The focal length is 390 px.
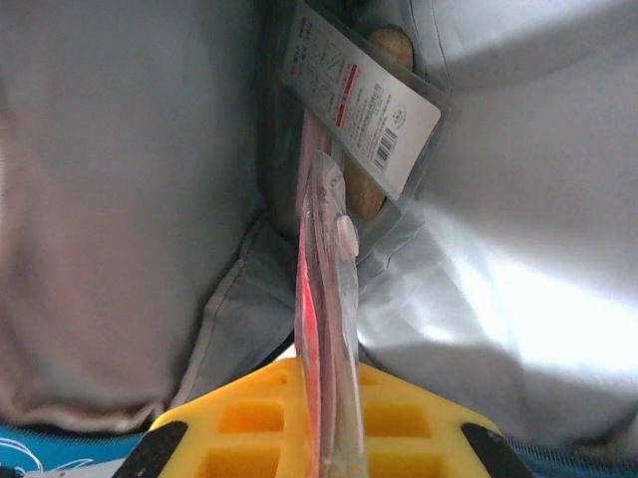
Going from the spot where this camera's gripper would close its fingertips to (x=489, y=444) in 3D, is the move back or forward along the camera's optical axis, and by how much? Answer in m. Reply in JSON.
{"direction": "back", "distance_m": 0.036}

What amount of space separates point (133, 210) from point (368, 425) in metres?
0.184

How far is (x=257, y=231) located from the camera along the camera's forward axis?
373 millimetres

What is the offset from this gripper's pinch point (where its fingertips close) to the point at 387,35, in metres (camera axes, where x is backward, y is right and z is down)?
(-0.157, 0.044, -0.165)

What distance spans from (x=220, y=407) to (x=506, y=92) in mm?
184

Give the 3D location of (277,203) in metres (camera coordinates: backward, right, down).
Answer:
(-0.403, -0.040, -0.036)

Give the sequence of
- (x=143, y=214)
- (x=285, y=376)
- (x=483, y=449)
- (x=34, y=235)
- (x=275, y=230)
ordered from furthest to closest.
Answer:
1. (x=275, y=230)
2. (x=143, y=214)
3. (x=34, y=235)
4. (x=285, y=376)
5. (x=483, y=449)

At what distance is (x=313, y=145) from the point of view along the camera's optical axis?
1.109ft

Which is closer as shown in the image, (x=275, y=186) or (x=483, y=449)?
(x=483, y=449)

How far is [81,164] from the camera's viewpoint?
183mm

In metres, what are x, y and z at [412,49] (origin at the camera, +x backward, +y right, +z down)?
(-0.238, 0.058, -0.116)

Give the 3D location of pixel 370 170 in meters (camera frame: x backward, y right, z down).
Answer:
(-0.273, 0.037, -0.048)

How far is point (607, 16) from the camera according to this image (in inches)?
5.52

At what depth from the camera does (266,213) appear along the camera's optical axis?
1.356 feet

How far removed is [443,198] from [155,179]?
0.543 ft

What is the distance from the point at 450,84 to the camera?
0.699 ft

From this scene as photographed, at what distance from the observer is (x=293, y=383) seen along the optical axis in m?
0.078

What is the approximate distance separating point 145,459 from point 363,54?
26.5cm

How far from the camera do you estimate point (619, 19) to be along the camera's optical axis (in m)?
0.138

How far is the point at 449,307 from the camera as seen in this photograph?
0.213 m

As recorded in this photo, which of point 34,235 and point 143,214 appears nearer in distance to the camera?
point 34,235

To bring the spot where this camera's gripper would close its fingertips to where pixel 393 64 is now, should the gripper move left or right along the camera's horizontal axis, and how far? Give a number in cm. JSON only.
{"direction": "right", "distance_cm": 4.6}

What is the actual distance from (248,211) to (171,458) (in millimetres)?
327

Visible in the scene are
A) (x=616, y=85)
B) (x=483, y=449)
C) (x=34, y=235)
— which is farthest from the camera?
(x=34, y=235)

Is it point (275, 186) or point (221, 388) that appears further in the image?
point (275, 186)

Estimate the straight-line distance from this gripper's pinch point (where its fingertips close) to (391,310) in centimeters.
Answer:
15.7

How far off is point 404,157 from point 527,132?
3.11 inches
